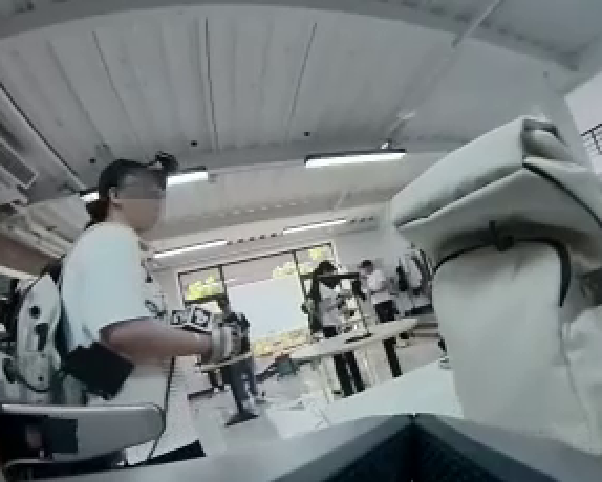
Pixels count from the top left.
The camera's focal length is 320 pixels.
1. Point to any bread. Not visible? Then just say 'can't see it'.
can't see it
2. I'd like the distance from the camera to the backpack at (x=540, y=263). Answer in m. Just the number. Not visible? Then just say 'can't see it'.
0.25
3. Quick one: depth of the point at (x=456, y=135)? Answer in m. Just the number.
3.83
